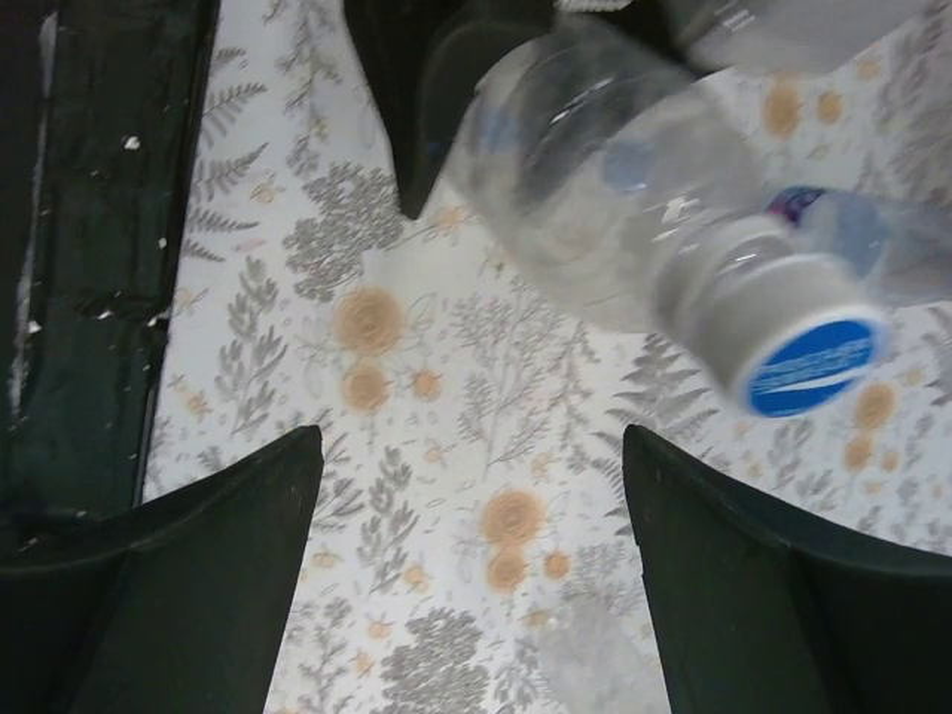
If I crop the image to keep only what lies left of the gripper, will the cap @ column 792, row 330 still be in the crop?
No.
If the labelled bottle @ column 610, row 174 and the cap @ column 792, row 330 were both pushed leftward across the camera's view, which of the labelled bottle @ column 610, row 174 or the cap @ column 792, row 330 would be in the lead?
The labelled bottle.
